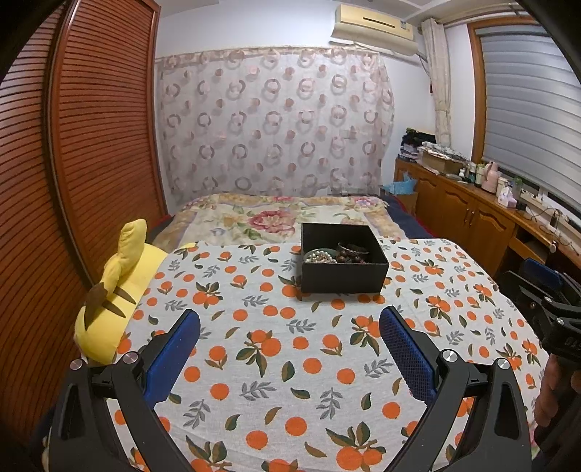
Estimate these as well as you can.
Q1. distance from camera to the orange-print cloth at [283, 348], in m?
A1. 0.251 metres

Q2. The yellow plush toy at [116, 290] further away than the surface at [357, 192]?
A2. Nope

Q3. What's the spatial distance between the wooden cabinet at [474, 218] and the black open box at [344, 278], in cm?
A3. 147.0 centimetres

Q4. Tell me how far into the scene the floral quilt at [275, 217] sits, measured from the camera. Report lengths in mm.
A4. 1259 millimetres

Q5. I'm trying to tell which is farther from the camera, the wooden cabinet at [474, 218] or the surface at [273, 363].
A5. The wooden cabinet at [474, 218]

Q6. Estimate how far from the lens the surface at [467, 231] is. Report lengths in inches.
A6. 47.8 inches

